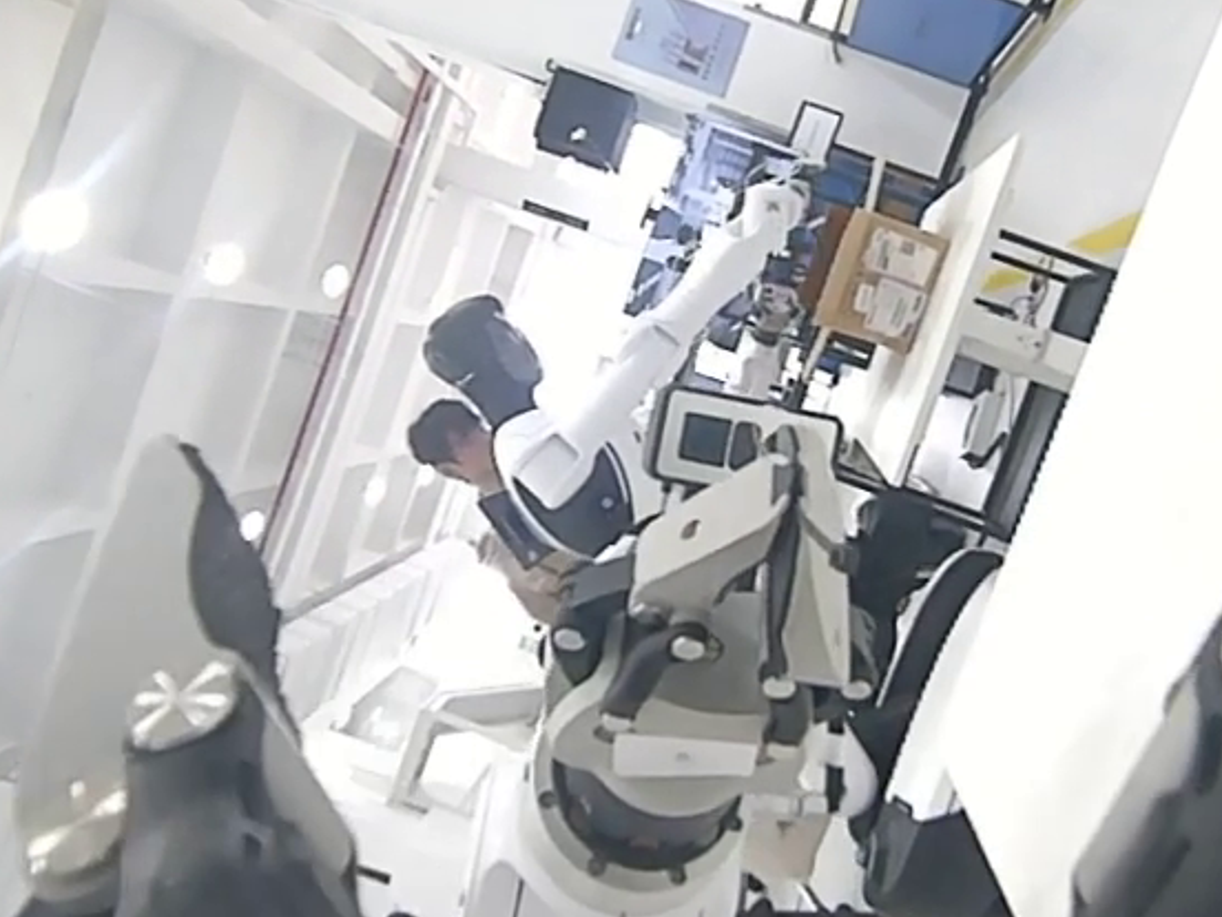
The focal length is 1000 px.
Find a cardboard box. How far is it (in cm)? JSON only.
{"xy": [879, 275], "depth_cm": 184.7}
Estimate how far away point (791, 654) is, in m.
0.234
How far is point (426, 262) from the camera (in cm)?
571.7
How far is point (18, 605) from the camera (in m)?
4.129
